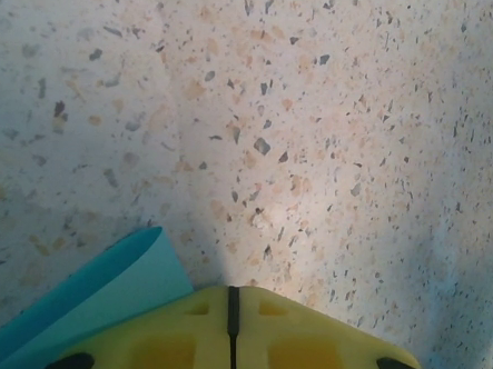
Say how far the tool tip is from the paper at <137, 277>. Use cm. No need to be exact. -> Around 3cm
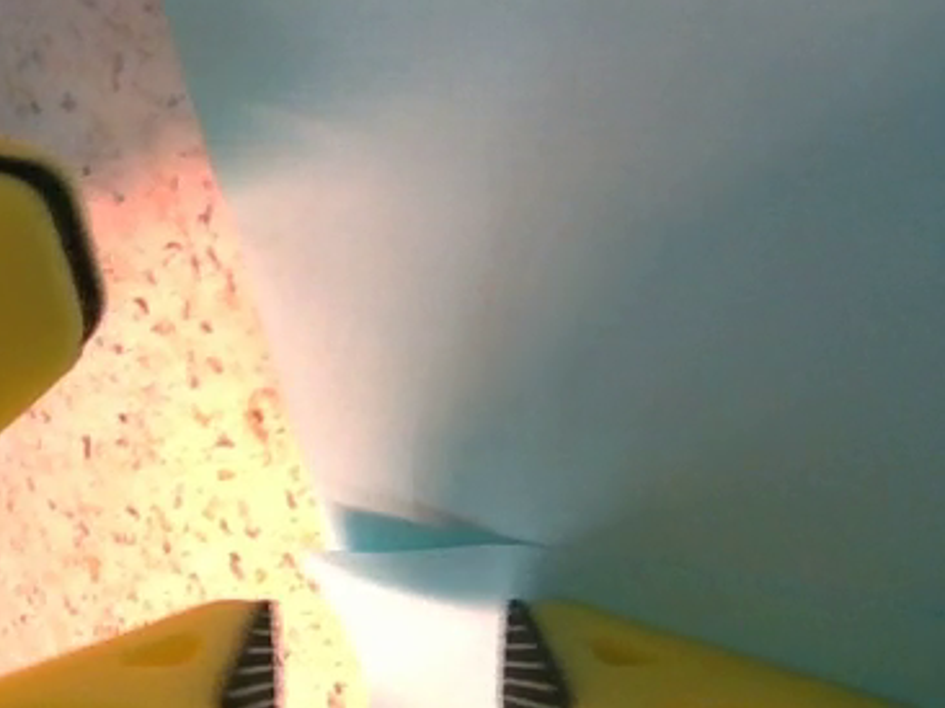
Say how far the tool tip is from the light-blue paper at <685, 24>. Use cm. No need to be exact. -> Around 6cm
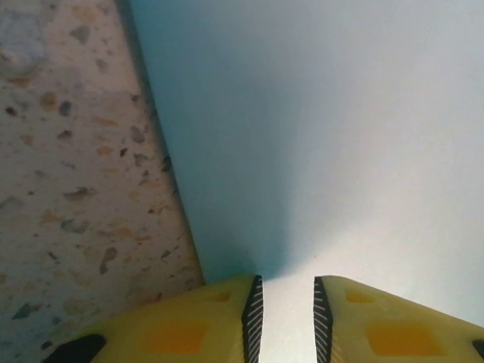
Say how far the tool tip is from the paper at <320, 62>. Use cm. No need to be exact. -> Around 5cm
